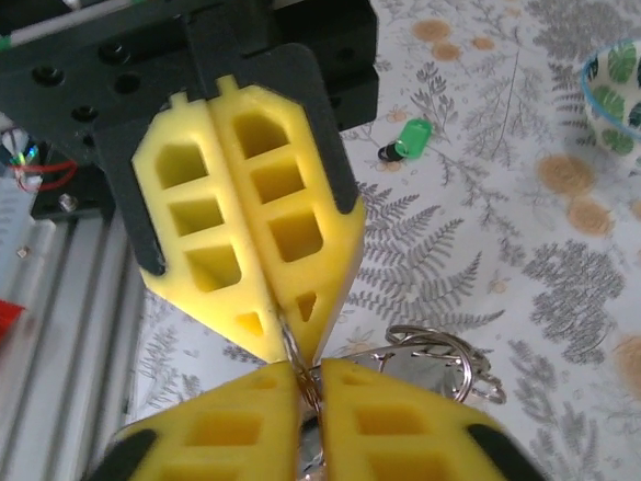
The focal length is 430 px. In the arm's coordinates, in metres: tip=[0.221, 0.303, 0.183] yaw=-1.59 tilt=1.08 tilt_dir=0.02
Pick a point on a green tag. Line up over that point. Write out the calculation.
Green tag: pixel (412, 141)
Where the gripper would land: (332, 470)
Offset right in the picture ≈ 0.078 m
Offset up in the picture ≈ 0.233 m
Picture right, in the arm's axes = (cos(yaw), sin(yaw)) = (cos(-1.59), sin(-1.59)) = (-0.019, -1.000)
Picture up, in the arm's axes = (-sin(yaw), cos(yaw)) = (1.000, -0.019)
Move = offset right × picture right + offset up × picture up = 0.078 × (-0.019, -1.000) + 0.233 × (1.000, -0.019) = (0.232, -0.082) m
Target = tip + move = (0.221, 0.303) + (0.232, -0.082) = (0.453, 0.221) m
Length of the move = √(0.232² + (-0.082)²) = 0.246 m
Lined up before moving (within 0.02 m)? 0.246 ≥ 0.02, so no
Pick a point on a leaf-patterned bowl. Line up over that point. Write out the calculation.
Leaf-patterned bowl: pixel (616, 76)
Where the gripper would land: (332, 470)
Offset right in the picture ≈ 0.236 m
Offset up in the picture ≈ 0.257 m
Picture right, in the arm's axes = (cos(yaw), sin(yaw)) = (cos(-1.59), sin(-1.59)) = (-0.019, -1.000)
Picture up, in the arm's axes = (-sin(yaw), cos(yaw)) = (1.000, -0.019)
Move = offset right × picture right + offset up × picture up = 0.236 × (-0.019, -1.000) + 0.257 × (1.000, -0.019) = (0.253, -0.241) m
Target = tip + move = (0.221, 0.303) + (0.253, -0.241) = (0.474, 0.062) m
Length of the move = √(0.253² + (-0.241)²) = 0.349 m
Lined up before moving (within 0.02 m)? 0.349 ≥ 0.02, so no
